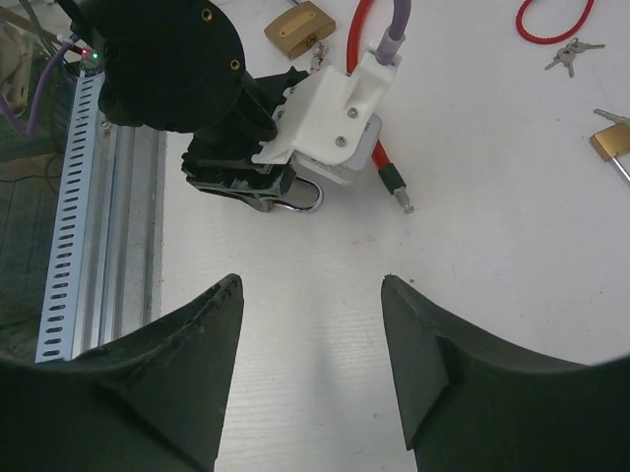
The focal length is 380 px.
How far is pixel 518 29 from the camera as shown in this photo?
0.398 meters

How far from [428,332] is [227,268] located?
0.958 feet

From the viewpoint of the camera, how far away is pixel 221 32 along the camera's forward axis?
15.8cm

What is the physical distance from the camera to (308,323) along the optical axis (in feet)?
1.088

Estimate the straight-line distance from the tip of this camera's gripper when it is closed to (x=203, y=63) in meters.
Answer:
0.104

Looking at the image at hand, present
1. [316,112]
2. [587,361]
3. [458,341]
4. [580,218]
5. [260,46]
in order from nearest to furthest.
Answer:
1. [458,341]
2. [316,112]
3. [587,361]
4. [580,218]
5. [260,46]

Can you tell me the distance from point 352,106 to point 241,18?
1.123 feet

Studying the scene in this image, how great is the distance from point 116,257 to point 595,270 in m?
0.437

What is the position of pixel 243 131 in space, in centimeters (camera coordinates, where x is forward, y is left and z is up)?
(24.0, 4.6, 6.7)

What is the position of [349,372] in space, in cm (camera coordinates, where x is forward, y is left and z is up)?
(31.3, -2.7, -10.9)

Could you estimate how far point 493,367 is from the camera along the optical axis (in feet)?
0.204

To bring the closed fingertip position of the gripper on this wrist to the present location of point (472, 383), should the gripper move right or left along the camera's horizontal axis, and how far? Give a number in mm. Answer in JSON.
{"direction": "right", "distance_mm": 28}

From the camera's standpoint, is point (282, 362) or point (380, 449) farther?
point (282, 362)

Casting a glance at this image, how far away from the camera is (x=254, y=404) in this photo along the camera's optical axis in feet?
1.036

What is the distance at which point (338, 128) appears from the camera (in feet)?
0.709

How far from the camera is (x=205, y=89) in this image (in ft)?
0.549

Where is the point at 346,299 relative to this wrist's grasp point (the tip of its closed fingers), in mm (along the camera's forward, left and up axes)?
(184, -27, -35)

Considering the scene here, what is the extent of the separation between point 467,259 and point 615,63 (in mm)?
251

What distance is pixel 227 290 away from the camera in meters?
0.124

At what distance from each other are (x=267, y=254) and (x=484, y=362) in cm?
30.2

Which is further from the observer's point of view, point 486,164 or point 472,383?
point 486,164

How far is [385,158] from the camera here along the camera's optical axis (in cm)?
35.9

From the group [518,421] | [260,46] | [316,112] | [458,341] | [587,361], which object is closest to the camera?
[518,421]

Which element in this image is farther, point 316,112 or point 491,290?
point 491,290

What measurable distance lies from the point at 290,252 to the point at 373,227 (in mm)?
79

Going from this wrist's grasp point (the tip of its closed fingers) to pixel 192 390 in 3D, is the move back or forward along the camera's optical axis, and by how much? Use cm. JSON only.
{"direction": "back", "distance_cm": 6.2}

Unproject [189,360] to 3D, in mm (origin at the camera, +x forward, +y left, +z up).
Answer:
(86, 29, -27)
